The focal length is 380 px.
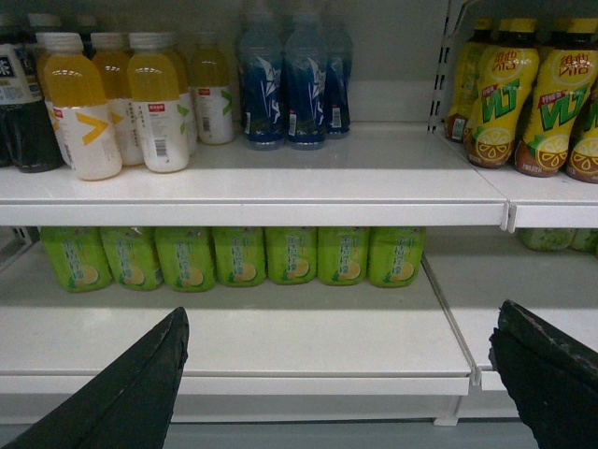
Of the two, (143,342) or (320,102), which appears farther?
(320,102)

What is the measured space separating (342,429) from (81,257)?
57.1 cm

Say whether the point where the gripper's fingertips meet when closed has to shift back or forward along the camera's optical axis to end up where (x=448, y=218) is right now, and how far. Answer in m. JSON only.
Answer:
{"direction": "forward", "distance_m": 0.386}

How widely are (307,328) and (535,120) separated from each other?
1.564 ft

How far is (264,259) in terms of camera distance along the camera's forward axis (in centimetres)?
72.4

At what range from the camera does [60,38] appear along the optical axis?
1.482 ft

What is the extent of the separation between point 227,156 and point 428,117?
0.43 meters

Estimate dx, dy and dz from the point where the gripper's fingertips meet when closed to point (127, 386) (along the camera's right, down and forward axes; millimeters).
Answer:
(-43, 6, -30)

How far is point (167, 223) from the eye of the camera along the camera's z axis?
0.48 metres

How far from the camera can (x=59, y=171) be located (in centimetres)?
56.4

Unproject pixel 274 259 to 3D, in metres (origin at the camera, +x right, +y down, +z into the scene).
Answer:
(-0.059, 0.051, 0.709)

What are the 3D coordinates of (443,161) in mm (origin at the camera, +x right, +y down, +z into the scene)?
(228, -118, 619)

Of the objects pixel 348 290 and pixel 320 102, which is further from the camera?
pixel 348 290

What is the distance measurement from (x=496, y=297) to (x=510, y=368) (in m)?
0.70

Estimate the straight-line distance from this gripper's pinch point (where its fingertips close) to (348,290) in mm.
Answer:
642

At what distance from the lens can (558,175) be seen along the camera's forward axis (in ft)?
1.84

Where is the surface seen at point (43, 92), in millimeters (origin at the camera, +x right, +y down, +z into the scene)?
(-371, -199, 528)

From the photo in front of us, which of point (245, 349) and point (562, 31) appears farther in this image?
point (245, 349)

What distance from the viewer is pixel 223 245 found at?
679 mm

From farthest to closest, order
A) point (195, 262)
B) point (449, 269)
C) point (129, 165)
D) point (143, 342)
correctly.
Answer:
point (449, 269)
point (195, 262)
point (129, 165)
point (143, 342)

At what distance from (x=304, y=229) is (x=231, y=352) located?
0.24 m

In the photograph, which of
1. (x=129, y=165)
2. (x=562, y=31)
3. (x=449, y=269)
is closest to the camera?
(x=562, y=31)

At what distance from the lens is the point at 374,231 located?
0.68 m

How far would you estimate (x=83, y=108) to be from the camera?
480 millimetres

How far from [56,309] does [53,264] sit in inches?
3.27

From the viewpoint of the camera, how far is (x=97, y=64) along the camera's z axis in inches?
20.07

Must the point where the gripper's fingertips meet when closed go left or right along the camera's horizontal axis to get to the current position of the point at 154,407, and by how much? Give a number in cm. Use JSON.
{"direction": "left", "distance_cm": 4.2}
